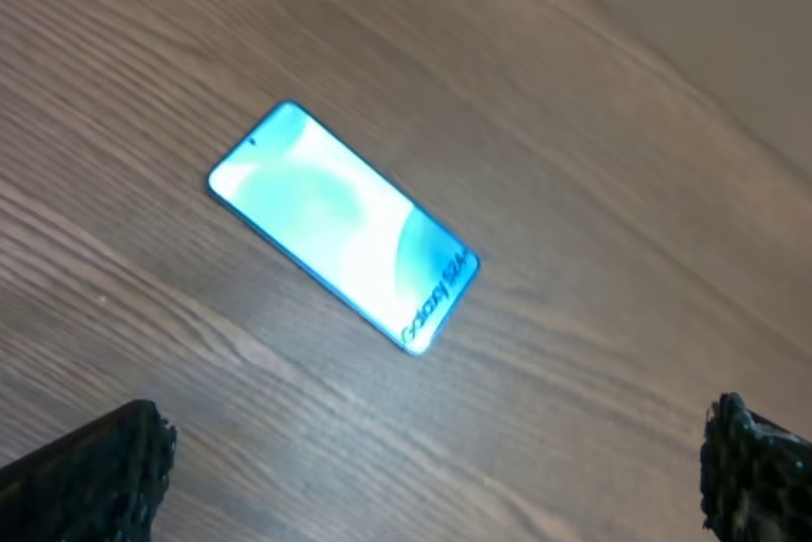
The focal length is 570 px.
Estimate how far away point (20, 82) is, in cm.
29.8
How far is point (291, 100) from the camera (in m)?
0.346
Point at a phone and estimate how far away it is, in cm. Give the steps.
Position in the image: (293, 182)
Edges: (244, 139), (450, 311)
Span in the image = sqrt((450 - 244)^2 + (311 - 139)^2) = 268 px
Real span: about 15.9 cm
Distance = focal length * real span / span in the image = 570 * 15.9 / 268 = 33.8 cm
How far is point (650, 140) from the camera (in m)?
0.465
